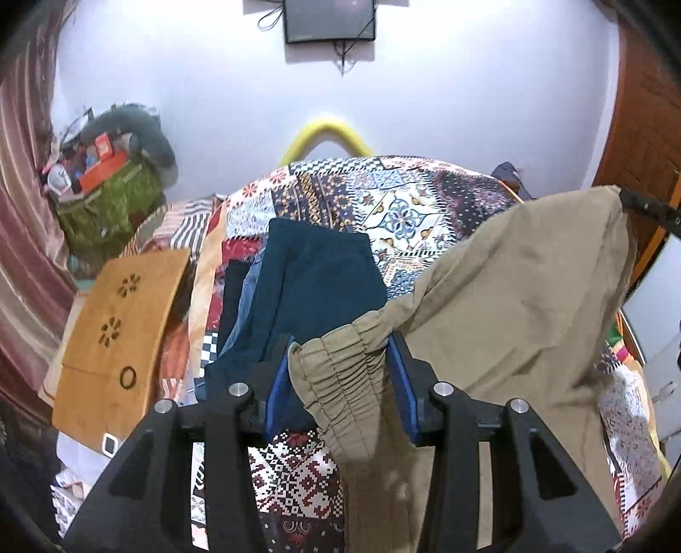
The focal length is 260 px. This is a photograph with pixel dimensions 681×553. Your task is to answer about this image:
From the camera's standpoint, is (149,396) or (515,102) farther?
(515,102)

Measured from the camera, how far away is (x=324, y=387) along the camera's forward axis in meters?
0.11

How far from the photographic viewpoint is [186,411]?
63mm

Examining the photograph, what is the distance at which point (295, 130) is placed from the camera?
1188 mm

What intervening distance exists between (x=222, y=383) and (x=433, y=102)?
1.48 m

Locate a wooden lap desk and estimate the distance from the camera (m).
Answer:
[124,332], 0.403 m

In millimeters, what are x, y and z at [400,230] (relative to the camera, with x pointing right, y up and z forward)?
(126, 94, 548)

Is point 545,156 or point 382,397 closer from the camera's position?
point 382,397

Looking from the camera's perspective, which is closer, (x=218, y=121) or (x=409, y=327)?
(x=409, y=327)

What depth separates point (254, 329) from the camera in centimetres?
34.2

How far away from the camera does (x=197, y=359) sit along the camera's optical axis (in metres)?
0.36

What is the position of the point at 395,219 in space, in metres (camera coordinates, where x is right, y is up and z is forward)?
(0.117, 0.119, 0.558)

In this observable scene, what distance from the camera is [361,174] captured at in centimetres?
61.6

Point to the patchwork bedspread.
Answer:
[408,204]

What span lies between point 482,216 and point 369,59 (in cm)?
100.4

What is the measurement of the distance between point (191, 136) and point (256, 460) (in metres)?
1.47

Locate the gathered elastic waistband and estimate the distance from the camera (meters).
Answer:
(344, 378), 0.112 meters

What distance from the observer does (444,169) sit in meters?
0.64

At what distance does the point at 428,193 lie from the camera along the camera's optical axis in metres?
0.58

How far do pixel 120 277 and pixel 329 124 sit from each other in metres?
1.14
